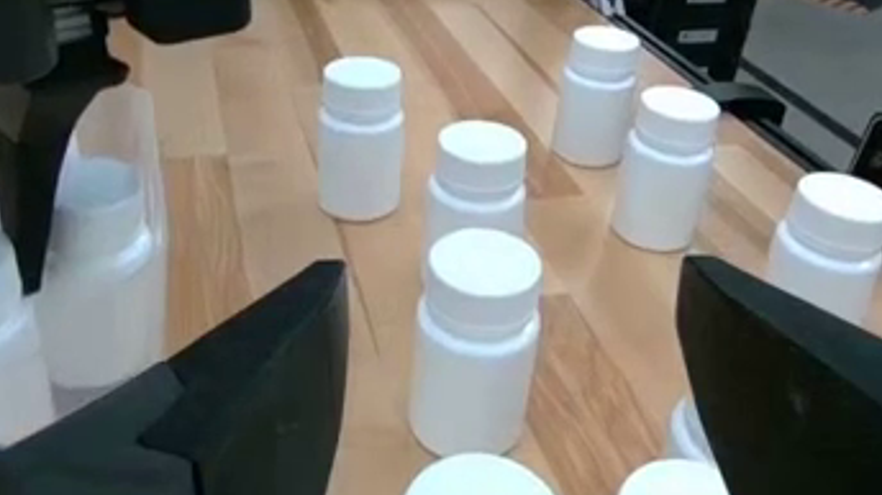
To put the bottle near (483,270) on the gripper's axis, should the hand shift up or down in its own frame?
Down.

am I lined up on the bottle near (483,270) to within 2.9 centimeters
No

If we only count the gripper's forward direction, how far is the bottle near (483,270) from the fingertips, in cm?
13.0 centimeters forward.

